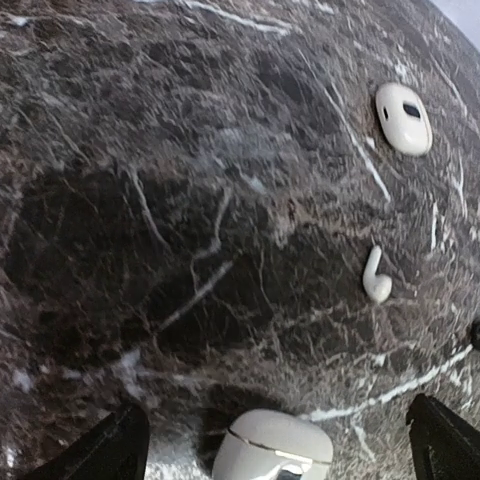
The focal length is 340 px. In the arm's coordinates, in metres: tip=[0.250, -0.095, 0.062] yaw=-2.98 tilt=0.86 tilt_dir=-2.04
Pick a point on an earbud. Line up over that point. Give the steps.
Earbud: pixel (376, 285)
Going straight down, the gripper lands at: (211, 395)
Error right in the image ≈ 0.088 m
Error up in the image ≈ 0.049 m
Image right, in the arm's axes = (cos(yaw), sin(yaw)) = (cos(-2.98), sin(-2.98)) = (-0.987, -0.161)
Image up, in the arm's axes = (-sin(yaw), cos(yaw)) = (0.161, -0.987)
Move = error right × image right + error up × image up = 0.088 × (-0.987, -0.161) + 0.049 × (0.161, -0.987) = (-0.079, -0.063) m
New position = tip + move = (0.250, -0.095) + (-0.079, -0.063) = (0.171, -0.158) m
Length of the move = √((-0.079)² + (-0.063)²) = 0.101 m
Lined up before moving (within 0.02 m)? 0.101 ≥ 0.02, so no
